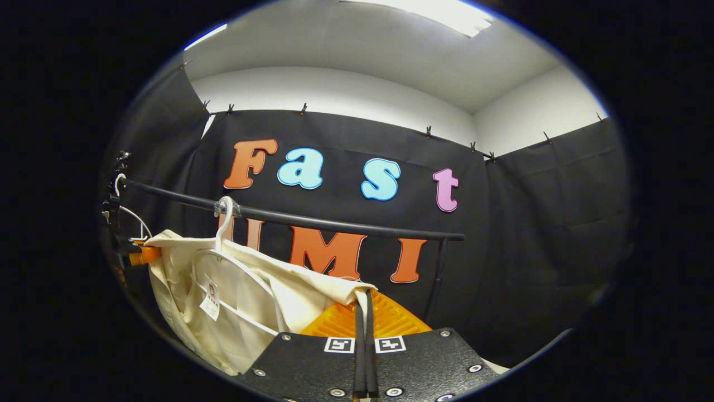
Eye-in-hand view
How far is the rail at (312, 222) located from the surface at (271, 193)? Round it. Use a full sentence.
Answer:
As the crow flies, the rail at (312, 222) to the surface at (271, 193) is 69 cm.
Camera-to-rail at (312, 222) range? Round it. Use a full sentence.
Answer:
The camera sees the rail at (312, 222) at a depth of 28 cm.
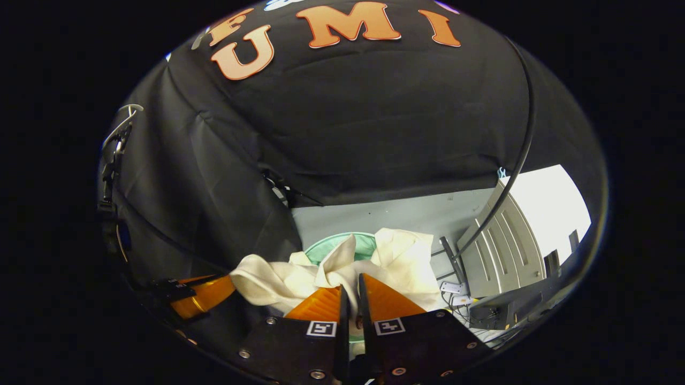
How far is the surface at (332, 186) located from the surface at (358, 212)? Round it. Use a full sentence.
Answer:
As the crow flies, the surface at (332, 186) to the surface at (358, 212) is 31 cm.
Camera-to-surface at (484, 252) range? Round it. Use a full sentence.
Answer:
The camera sees the surface at (484, 252) at a depth of 50 cm.
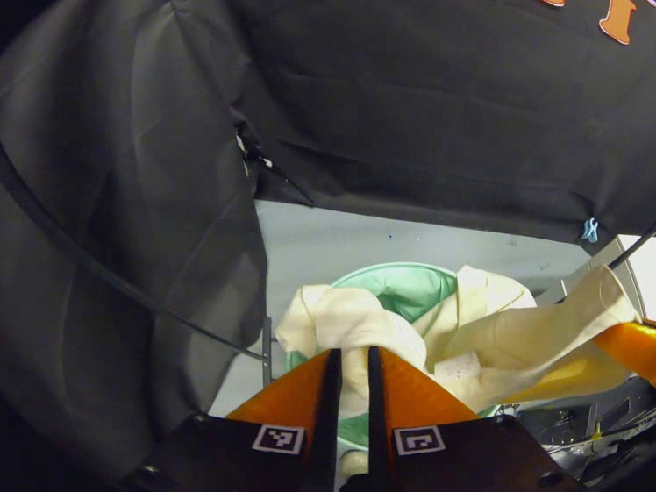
How far is the surface at (338, 173) located from the green hamper at (402, 289)? Round it. Use a full sentence.
Answer:
As the crow flies, the surface at (338, 173) to the green hamper at (402, 289) is 69 cm.
Camera-to-green hamper at (402, 289) range? Round it. Use a full sentence.
Answer:
The camera sees the green hamper at (402, 289) at a depth of 60 cm.
